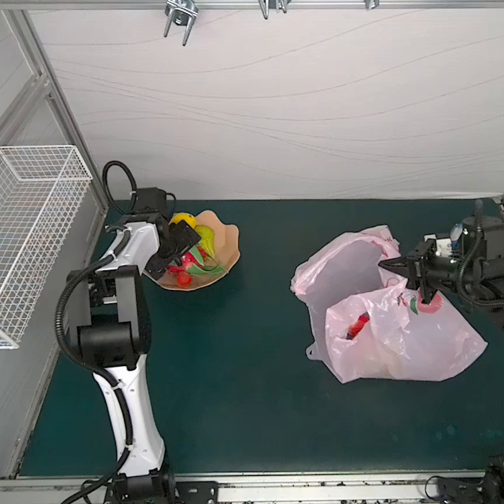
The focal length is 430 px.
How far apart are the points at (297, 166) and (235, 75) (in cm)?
30.2
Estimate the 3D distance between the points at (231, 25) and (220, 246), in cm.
51.8
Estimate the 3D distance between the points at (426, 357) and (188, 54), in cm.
79.9
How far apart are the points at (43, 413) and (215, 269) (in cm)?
45.6
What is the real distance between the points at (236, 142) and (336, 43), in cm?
35.3
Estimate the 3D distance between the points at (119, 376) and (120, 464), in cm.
15.3
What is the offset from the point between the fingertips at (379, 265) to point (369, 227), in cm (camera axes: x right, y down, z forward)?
0.3, -7.6, 11.7
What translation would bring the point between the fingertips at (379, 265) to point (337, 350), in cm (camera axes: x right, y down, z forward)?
-8.1, 15.8, -0.6
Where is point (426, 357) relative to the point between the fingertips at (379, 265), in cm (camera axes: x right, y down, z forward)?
7.8, 16.4, -3.2
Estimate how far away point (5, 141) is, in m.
0.80
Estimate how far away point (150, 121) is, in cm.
105.7
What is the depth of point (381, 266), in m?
0.79
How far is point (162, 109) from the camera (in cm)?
104.3
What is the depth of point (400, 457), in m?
0.81
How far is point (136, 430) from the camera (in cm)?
61.7
